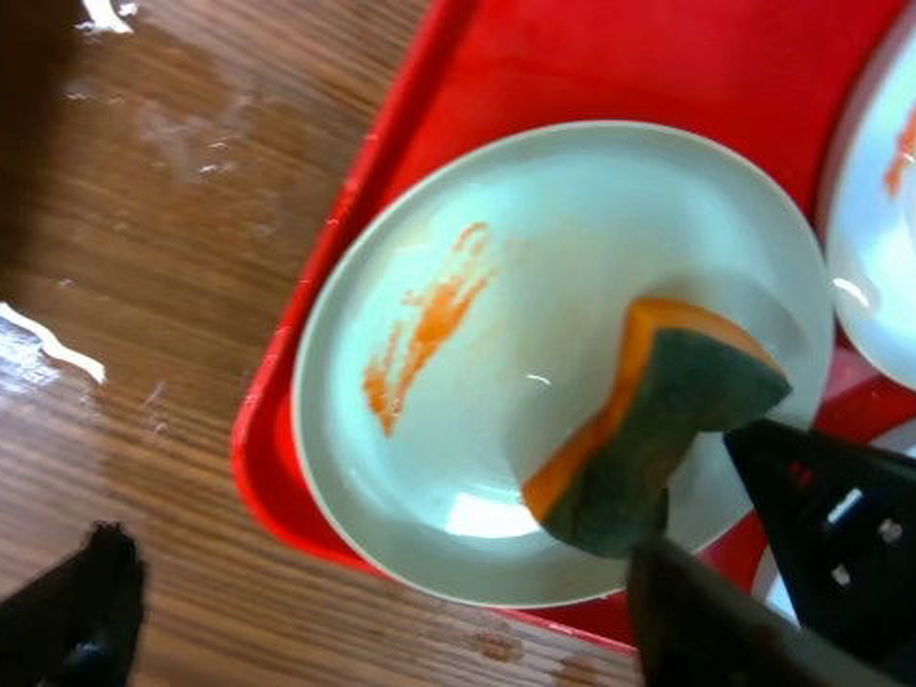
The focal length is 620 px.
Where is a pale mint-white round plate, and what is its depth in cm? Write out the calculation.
Location: (588, 216)
Opposite edges: (344, 536), (762, 173)
Span in pixels = √((762 - 344)² + (536 - 173)²) = 554 px
Actual span ≈ 18.5 cm
Depth = focal length × actual span / span in pixels = 620 × 18.5 / 554 = 20.7 cm
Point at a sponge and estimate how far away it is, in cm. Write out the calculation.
Location: (699, 382)
Opposite edges: (546, 527), (732, 324)
Span in pixels = √((732 - 546)² + (527 - 324)²) = 275 px
Actual span ≈ 9.3 cm
Depth = focal length × actual span / span in pixels = 620 × 9.3 / 275 = 21.0 cm
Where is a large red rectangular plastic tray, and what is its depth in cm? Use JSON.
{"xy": [733, 69], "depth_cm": 18.9}
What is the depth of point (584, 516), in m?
0.215
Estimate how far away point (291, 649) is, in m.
0.281
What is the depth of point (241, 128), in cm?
18.6
